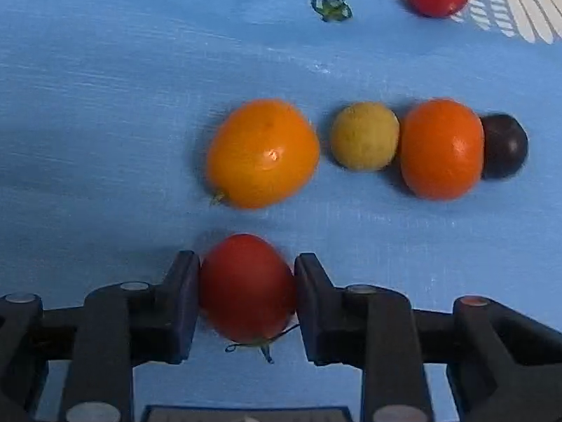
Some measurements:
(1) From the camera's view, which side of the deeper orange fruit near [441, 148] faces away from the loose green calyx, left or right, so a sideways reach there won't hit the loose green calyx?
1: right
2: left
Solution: 1
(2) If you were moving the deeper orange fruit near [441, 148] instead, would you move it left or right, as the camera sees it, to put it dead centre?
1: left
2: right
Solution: 1
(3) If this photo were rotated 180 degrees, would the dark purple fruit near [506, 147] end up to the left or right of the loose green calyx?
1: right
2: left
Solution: 2
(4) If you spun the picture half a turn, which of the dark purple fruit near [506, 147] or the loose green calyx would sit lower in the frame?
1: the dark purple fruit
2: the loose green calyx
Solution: 2
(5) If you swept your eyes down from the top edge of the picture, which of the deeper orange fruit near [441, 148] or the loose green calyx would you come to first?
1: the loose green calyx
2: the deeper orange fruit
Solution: 1
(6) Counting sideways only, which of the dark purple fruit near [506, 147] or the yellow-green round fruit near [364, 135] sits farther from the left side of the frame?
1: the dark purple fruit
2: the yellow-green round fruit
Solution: 1
